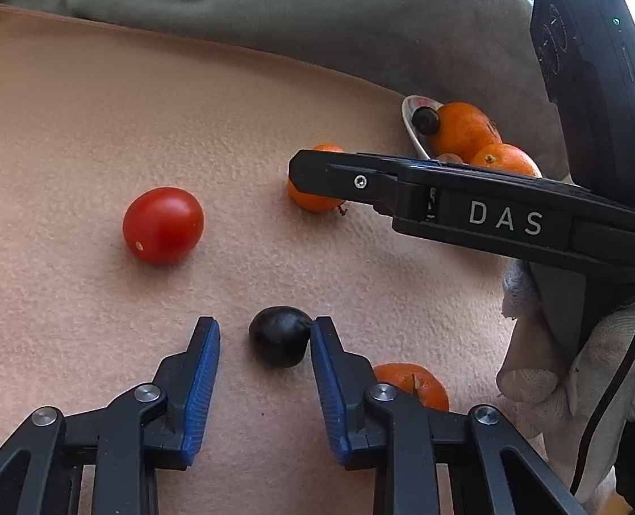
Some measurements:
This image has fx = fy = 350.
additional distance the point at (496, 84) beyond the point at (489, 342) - 12.1 cm
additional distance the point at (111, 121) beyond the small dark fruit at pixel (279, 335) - 3.1 cm
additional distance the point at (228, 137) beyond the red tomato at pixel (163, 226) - 7.0 cm
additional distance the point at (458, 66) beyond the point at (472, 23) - 4.4 cm
